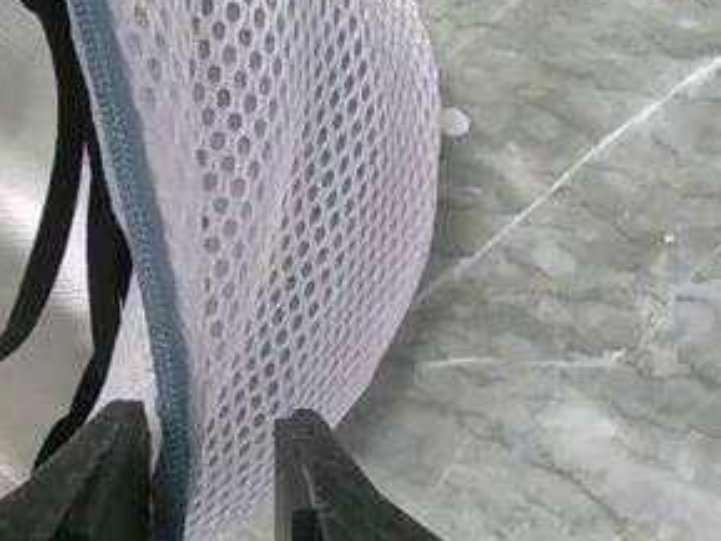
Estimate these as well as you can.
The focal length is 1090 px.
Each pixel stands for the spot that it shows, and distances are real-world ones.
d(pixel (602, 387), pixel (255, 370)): 0.116 metres
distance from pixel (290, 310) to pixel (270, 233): 0.014 metres
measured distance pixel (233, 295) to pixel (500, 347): 0.116 metres
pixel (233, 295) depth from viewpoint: 0.151 metres
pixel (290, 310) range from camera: 0.169 metres
